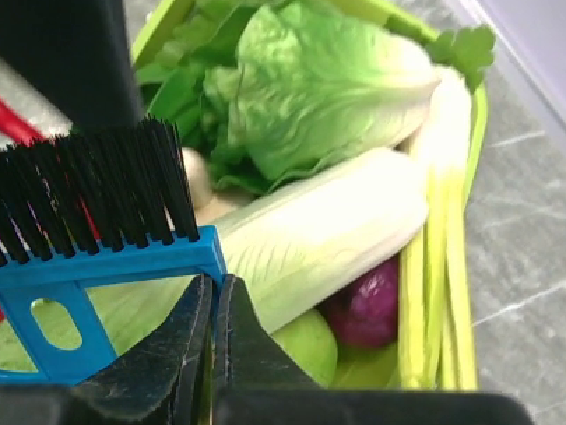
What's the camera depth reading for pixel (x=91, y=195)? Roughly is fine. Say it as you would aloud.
one hundred thirty millimetres
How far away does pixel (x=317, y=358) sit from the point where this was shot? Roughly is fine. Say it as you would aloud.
three hundred seventy-one millimetres
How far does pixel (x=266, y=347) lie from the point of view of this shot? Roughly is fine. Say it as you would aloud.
ninety-three millimetres
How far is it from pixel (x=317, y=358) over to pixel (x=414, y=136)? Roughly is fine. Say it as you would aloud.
one hundred seventy-nine millimetres
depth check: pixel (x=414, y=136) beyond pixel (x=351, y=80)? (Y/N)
Y
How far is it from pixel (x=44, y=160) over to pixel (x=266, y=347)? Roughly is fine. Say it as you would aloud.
seventy-two millimetres
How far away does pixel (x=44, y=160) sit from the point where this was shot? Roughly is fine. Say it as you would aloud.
one hundred twenty-six millimetres
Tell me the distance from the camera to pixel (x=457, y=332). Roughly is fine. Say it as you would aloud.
three hundred seventy-nine millimetres
